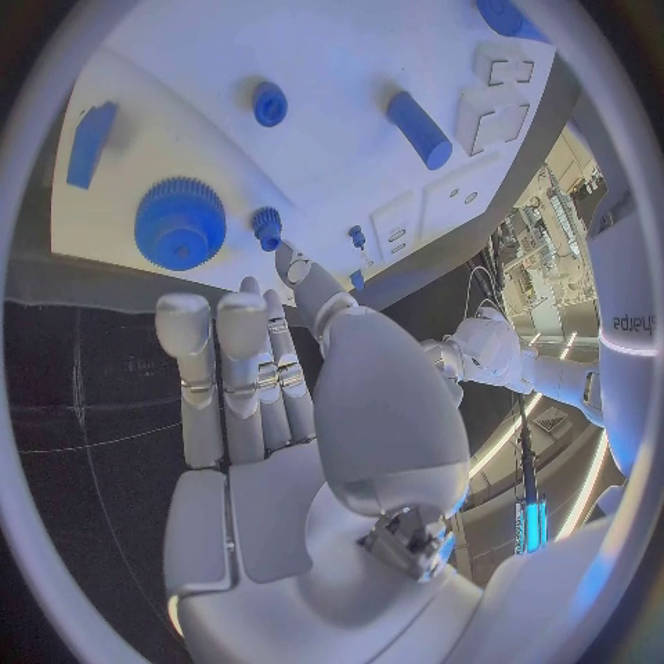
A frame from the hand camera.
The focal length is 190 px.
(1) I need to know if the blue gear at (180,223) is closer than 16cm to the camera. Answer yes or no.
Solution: Yes
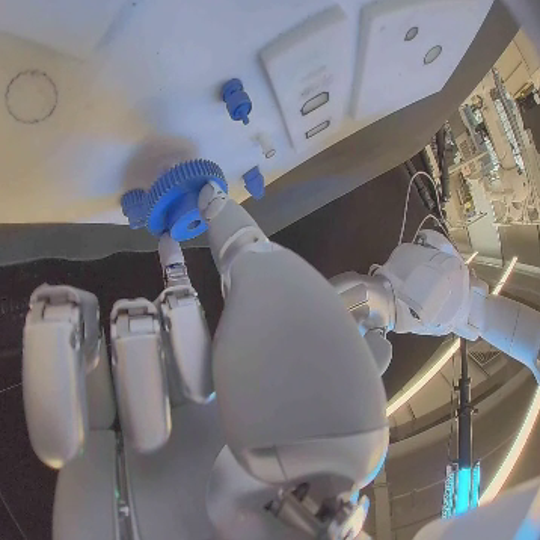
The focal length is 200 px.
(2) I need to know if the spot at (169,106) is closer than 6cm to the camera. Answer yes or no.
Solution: No
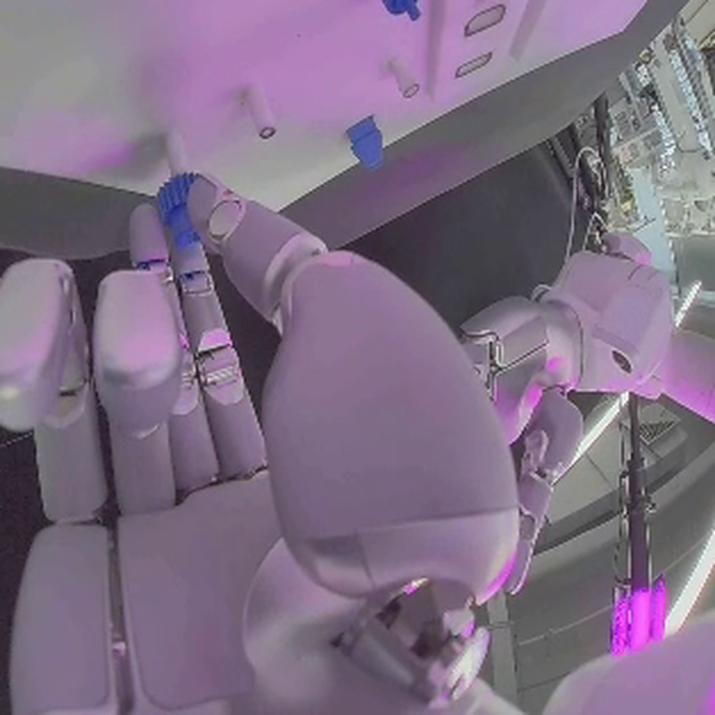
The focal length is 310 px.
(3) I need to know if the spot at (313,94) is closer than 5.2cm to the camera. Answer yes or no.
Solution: No
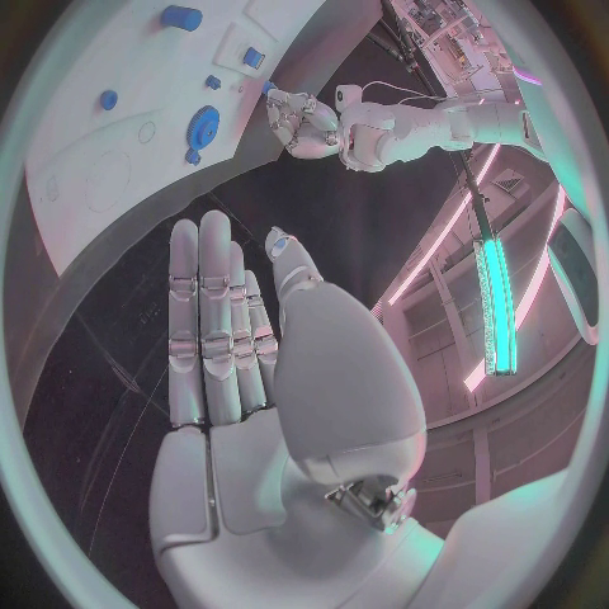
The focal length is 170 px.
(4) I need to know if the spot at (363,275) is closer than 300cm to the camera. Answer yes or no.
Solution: Yes
